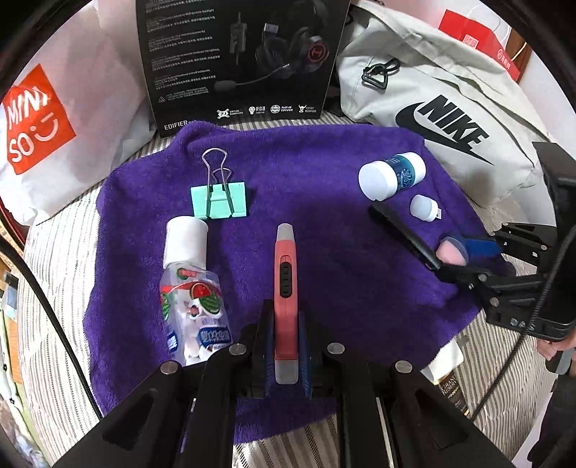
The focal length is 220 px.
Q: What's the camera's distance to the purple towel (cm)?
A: 14.9 centimetres.
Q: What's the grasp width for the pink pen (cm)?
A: 1.2 centimetres.
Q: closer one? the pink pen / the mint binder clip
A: The pink pen.
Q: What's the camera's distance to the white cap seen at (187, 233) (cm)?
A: 12.9 centimetres.
